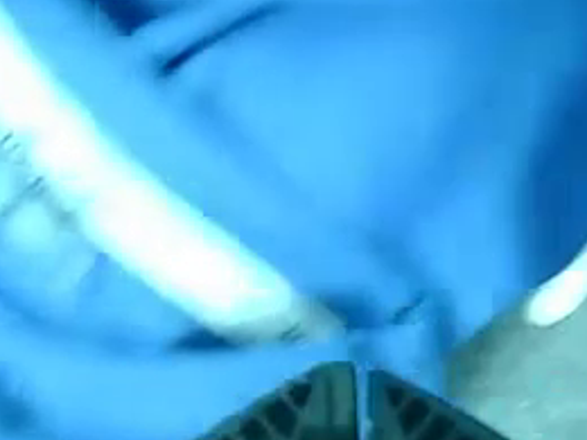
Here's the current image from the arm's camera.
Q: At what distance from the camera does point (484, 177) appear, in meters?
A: 0.163 m
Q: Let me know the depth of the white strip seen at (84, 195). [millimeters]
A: 175 mm
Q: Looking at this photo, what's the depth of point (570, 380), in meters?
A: 0.225 m
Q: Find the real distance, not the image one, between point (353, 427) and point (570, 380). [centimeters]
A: 12.1 cm
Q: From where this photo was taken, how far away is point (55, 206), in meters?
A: 0.176 m
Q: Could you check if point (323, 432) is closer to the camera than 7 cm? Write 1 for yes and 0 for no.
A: 0
